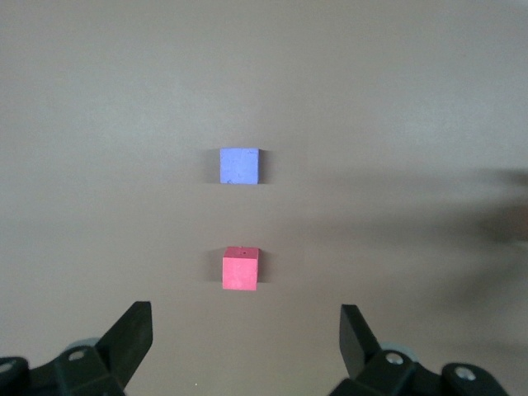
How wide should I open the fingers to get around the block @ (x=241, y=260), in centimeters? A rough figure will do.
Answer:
6 cm.
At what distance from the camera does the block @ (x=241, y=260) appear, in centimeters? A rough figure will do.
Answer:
56 cm.
